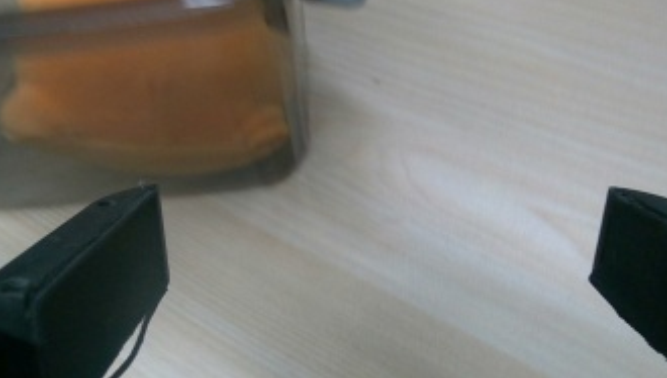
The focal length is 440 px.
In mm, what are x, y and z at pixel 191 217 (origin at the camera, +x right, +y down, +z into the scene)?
(-74, 14, 230)

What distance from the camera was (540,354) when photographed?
186 millimetres

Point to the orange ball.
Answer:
[144, 100]

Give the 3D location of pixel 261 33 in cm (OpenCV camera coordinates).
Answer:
(-2.2, -4.8, 13.3)

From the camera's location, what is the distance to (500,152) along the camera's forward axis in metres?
0.231

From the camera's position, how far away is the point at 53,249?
6.2 centimetres

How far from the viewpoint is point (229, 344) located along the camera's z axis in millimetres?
199

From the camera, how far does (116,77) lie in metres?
0.143

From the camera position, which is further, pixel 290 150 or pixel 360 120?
pixel 360 120

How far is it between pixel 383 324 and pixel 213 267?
0.085 meters

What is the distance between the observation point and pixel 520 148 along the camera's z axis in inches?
9.11

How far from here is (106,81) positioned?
0.144 metres

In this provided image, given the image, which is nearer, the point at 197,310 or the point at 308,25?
the point at 197,310

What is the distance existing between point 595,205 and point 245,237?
173 mm

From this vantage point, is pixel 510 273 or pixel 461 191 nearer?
pixel 510 273

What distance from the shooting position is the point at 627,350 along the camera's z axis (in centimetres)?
18.4

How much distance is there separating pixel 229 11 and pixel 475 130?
6.49 inches

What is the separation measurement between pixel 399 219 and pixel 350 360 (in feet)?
0.228
